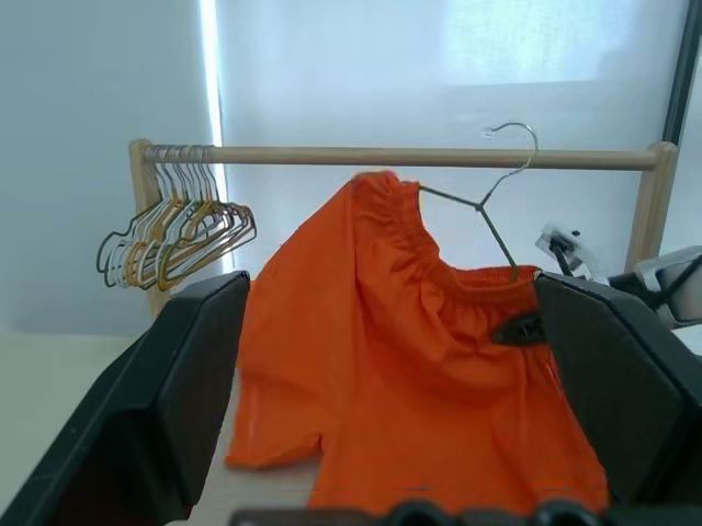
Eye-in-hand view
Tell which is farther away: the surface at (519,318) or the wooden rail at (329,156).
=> the wooden rail at (329,156)
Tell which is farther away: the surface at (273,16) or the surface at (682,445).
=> the surface at (273,16)
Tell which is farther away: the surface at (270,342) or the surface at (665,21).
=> the surface at (665,21)
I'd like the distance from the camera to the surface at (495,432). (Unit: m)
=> 0.400 metres
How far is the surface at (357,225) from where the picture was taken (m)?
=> 0.422 metres
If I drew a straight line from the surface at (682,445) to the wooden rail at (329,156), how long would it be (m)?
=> 0.672 metres
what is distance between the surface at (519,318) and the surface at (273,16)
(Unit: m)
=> 0.717 metres
